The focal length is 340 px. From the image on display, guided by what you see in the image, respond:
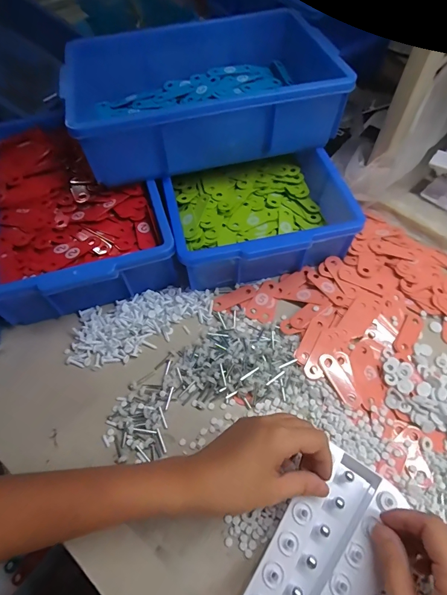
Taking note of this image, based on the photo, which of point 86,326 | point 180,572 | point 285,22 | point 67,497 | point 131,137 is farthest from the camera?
point 285,22

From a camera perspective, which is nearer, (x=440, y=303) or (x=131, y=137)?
(x=131, y=137)

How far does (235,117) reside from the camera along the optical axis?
0.42m

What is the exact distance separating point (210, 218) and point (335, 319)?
22.9 cm

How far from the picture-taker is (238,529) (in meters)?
0.34

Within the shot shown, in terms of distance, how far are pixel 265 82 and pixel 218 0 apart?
321 millimetres

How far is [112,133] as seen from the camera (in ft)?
1.29

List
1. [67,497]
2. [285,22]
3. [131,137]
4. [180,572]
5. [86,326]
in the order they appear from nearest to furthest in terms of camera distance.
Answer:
1. [67,497]
2. [180,572]
3. [131,137]
4. [86,326]
5. [285,22]

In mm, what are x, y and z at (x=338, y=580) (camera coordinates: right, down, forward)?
(98, 243, 292)

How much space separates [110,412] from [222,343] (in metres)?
0.16

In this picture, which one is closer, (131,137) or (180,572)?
(180,572)

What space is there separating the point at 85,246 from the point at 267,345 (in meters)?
0.27

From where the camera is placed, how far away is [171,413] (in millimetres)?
403

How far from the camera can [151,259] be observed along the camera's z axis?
420 mm

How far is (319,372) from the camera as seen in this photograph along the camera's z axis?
0.41m

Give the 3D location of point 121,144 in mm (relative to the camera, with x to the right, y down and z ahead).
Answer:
(-124, -186, 410)

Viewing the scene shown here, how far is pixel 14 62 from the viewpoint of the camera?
0.71 metres

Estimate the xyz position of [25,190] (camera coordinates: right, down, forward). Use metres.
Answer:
(-0.280, -0.151, 0.474)

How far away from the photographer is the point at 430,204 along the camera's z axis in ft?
1.74

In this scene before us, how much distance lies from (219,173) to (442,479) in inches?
19.32

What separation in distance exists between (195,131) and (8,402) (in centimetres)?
40.5

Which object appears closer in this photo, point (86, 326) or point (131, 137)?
point (131, 137)

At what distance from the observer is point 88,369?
0.43m
